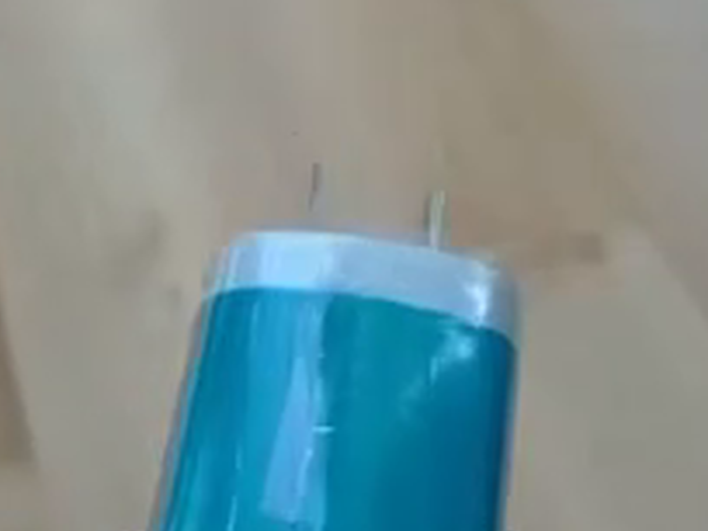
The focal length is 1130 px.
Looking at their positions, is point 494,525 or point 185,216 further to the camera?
point 185,216

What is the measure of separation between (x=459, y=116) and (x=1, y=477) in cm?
12.6

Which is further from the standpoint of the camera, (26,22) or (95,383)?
(26,22)

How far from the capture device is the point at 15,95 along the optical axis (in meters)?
0.262

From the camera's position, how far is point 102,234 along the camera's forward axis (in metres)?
0.238

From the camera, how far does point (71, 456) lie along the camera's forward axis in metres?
0.207

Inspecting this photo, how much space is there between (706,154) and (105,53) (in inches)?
5.37

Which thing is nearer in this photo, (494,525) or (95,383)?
(494,525)

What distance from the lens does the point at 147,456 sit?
20.7cm

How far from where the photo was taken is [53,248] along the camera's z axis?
0.774 feet

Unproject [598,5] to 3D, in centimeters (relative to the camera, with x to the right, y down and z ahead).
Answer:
(5.5, -5.9, 27.5)

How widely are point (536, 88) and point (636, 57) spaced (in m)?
0.024

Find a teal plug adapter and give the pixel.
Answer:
(331, 498)

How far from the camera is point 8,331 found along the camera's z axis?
0.223 m

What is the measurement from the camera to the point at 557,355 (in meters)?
0.220

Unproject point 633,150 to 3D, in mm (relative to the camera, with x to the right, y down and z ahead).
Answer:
(58, -23, 250)

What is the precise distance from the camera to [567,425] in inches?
8.32
